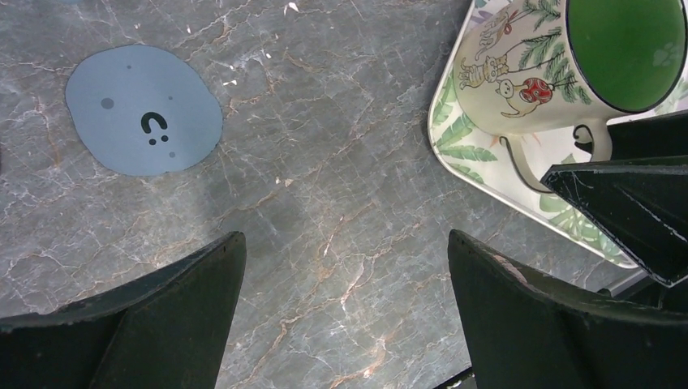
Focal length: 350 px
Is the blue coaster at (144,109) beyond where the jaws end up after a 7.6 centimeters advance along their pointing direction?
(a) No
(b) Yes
(b) Yes
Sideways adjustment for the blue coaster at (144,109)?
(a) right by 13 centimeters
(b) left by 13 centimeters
(b) left by 13 centimeters
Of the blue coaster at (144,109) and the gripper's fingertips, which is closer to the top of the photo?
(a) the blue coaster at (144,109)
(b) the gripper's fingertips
(a) the blue coaster at (144,109)
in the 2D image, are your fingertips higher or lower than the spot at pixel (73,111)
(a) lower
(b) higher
(a) lower
